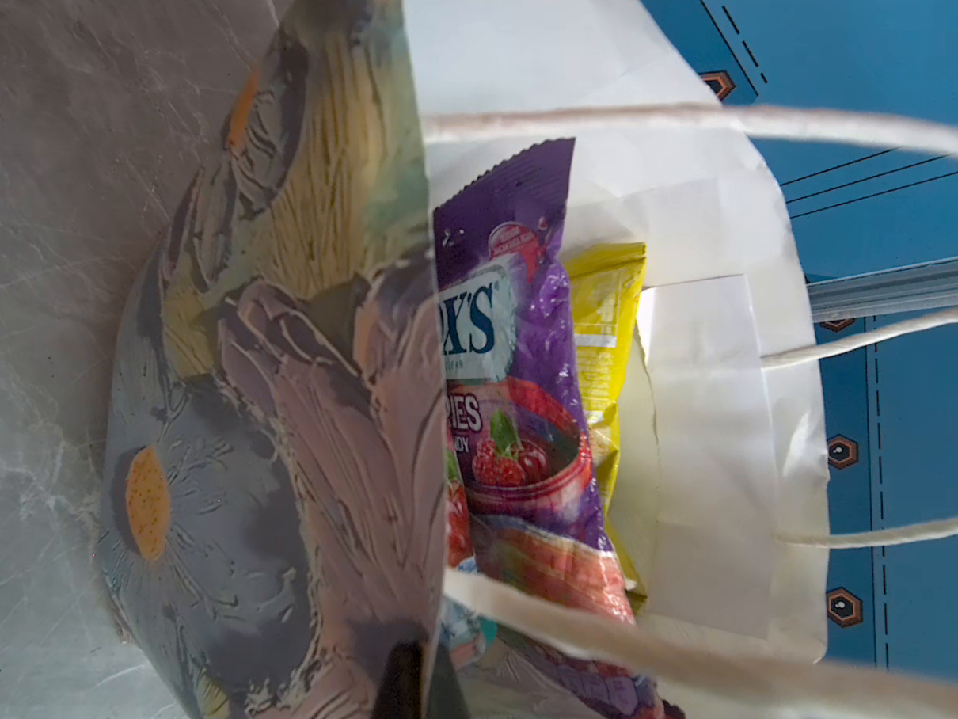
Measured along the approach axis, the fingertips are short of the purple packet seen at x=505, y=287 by 3 in.
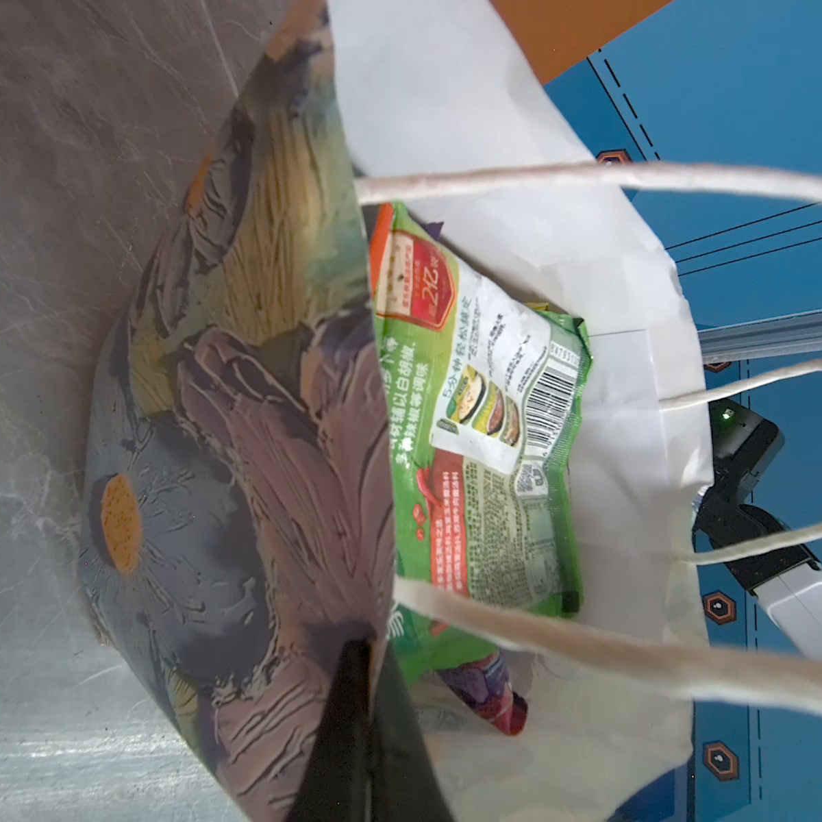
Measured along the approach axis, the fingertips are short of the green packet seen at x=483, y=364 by 3 in.
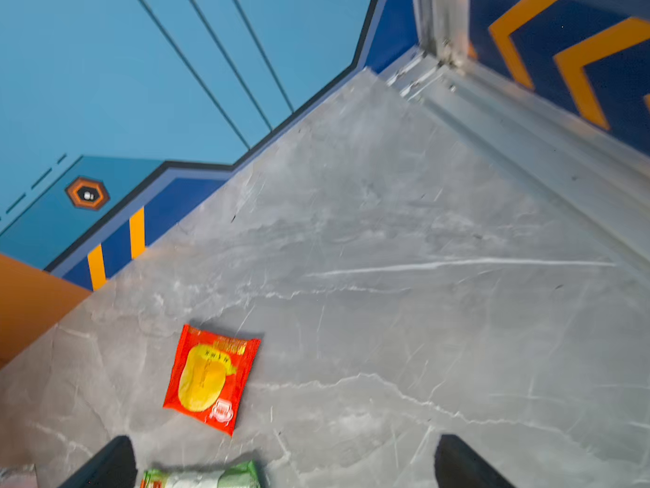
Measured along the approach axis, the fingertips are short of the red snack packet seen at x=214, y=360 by 7 in.
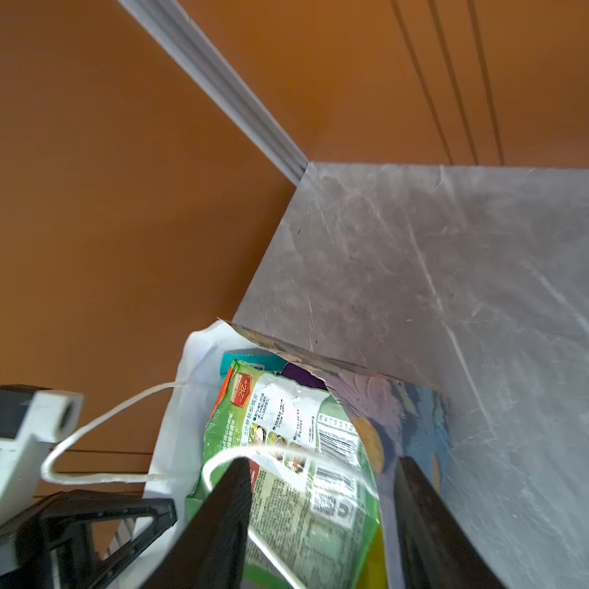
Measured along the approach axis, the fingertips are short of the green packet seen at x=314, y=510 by 3 in.
